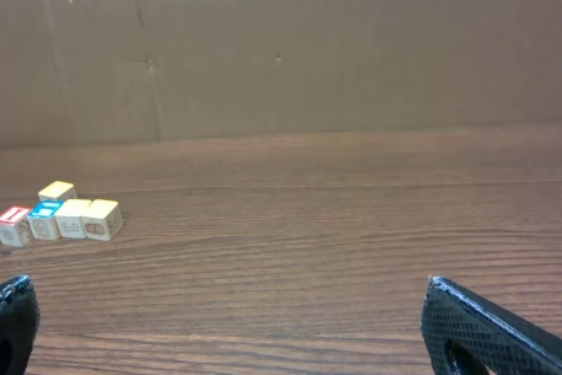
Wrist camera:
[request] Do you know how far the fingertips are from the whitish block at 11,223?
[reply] 39.2 cm
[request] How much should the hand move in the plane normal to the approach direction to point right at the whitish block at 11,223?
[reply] Left by 22.7 cm, down by 16.8 cm
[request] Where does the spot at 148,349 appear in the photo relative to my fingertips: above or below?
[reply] Below
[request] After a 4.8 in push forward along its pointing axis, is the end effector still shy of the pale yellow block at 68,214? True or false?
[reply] True
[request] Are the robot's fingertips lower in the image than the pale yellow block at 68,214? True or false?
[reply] True
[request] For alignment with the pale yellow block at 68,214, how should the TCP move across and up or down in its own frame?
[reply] Left by 17.0 cm, down by 16.3 cm
